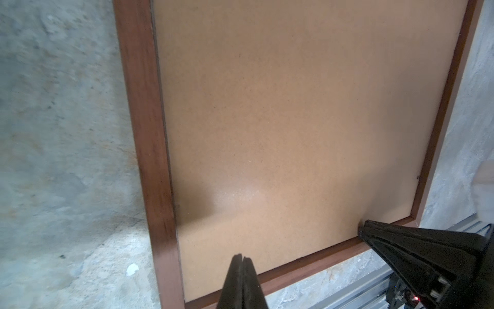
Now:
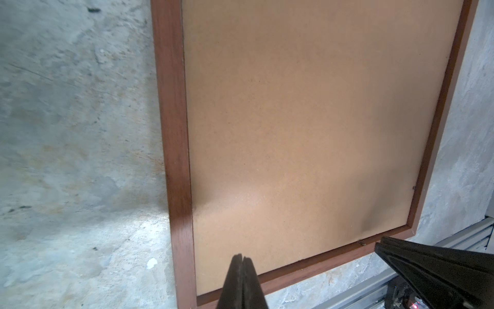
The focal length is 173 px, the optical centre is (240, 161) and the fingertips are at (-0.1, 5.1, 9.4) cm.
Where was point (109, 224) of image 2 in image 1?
[78, 228]
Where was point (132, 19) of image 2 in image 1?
out of view
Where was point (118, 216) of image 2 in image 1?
[87, 219]
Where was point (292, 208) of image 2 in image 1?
[289, 203]
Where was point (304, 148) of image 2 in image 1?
[301, 136]
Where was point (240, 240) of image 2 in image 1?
[232, 240]
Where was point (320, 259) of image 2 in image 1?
[320, 256]
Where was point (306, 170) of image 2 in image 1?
[304, 161]
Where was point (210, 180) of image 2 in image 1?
[194, 174]
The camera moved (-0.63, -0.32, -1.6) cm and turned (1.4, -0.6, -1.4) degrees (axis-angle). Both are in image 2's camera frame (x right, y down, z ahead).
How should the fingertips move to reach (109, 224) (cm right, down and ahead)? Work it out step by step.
Same point in image 1: (78, 228)
Lens distortion: small
With the camera's turn undone = (78, 228) rotated by (-1.4, 0.6, 1.4) degrees = (78, 228)
Disparity in x = 78 − 109 = -31 px
Pixels from centre = 78 − 240 = -162 px
Depth = (focal length × move right − pixels from centre × move ahead) / disparity = (173 × (-0.63) − (-162) × (-1.6)) / (-31) = (-108.99 − 259.2) / (-31) = -368.19 / (-31) = 11.9 cm
Right of the camera ≈ -9.0 cm
Down from the camera ≈ 4.0 cm
From the fingertips = (right, down, depth) − fingertips = (-9.0, 4.0, 11.9) − (-0.1, 5.1, 9.4) = (-8.9, -1.1, 2.5) cm
Between the fingers? no
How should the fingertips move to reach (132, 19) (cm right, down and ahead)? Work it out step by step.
Same point in image 1: out of view, so can't triangulate
Estimated depth ≈ 9.7 cm
Right of the camera ≈ -6.0 cm
Down from the camera ≈ -7.4 cm
From the fingertips = (right, down, depth) − fingertips = (-6.0, -7.4, 9.7) − (-0.1, 5.1, 9.4) = (-5.9, -12.5, 0.3) cm
Between the fingers? no
